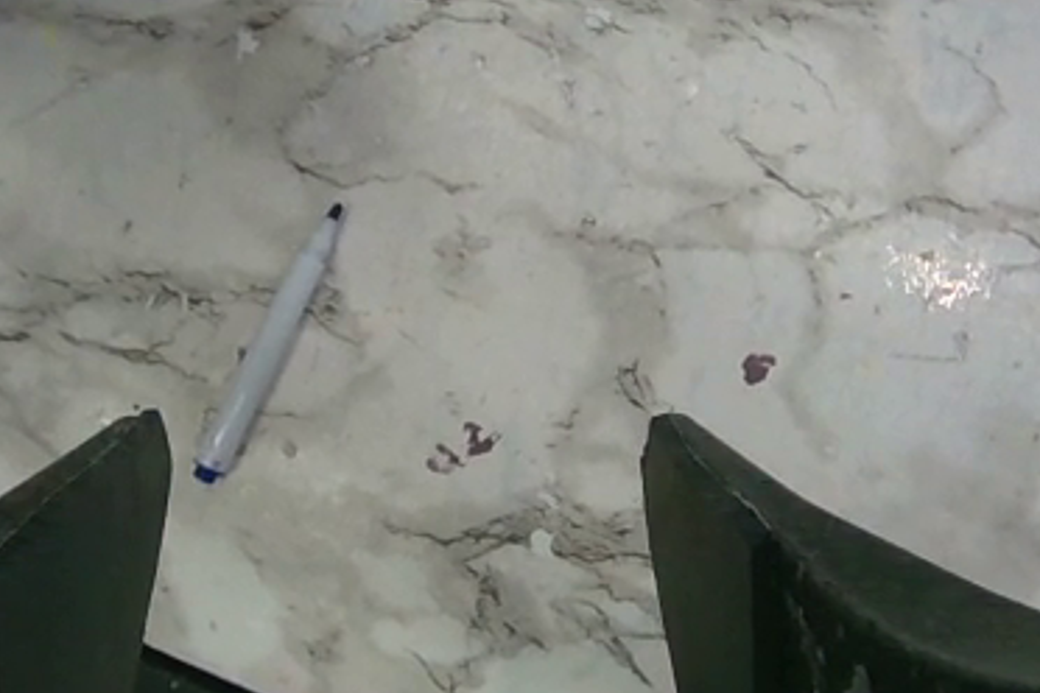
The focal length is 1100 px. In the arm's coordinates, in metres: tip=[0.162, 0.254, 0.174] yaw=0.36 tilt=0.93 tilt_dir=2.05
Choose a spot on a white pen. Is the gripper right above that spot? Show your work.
White pen: at (272, 347)
Spot straight below the gripper: (517, 401)
Offset right in the picture ≈ -0.069 m
Offset up in the picture ≈ 0.016 m
Picture right, in the arm's axes = (cos(yaw), sin(yaw)) = (cos(0.36), sin(0.36)) = (0.936, 0.352)
Picture up, in the arm's axes = (-sin(yaw), cos(yaw)) = (-0.352, 0.936)
Move = offset right × picture right + offset up × picture up = -0.069 × (0.936, 0.352) + 0.016 × (-0.352, 0.936) = (-0.070, -0.009) m
Goal = tip + move = (0.162, 0.254) + (-0.070, -0.009) = (0.092, 0.245) m
Distance to move = √((-0.070)² + (-0.009)²) = 0.071 m
Lined up (within 0.02 m)? 0.071 ≥ 0.02, so no
